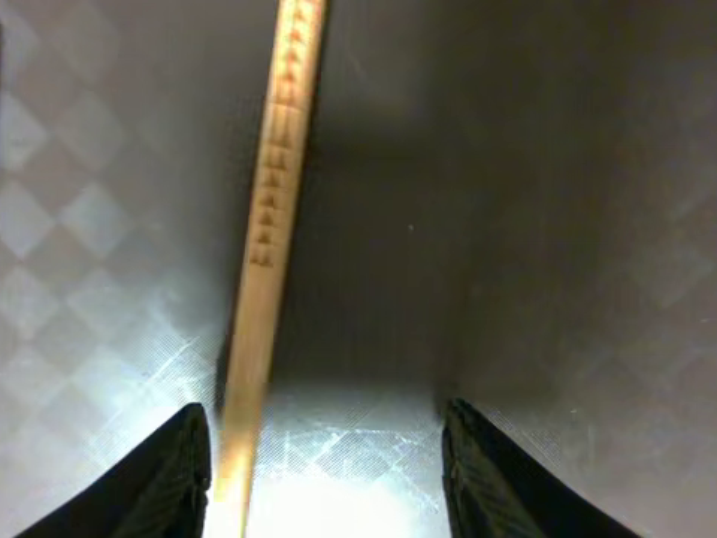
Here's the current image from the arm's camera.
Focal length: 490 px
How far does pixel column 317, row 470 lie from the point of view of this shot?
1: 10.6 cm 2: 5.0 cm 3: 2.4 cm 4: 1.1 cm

1

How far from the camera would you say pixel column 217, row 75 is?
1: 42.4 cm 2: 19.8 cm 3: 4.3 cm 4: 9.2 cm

4

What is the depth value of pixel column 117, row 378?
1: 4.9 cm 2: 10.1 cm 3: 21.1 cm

2

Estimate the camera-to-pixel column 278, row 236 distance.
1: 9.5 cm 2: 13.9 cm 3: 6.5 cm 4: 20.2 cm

1

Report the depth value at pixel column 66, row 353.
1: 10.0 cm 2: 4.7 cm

1

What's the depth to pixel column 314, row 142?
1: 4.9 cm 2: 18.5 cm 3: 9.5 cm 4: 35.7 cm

3

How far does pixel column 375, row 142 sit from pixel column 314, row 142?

1.2 cm.

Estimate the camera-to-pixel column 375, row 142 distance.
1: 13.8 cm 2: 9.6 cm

2

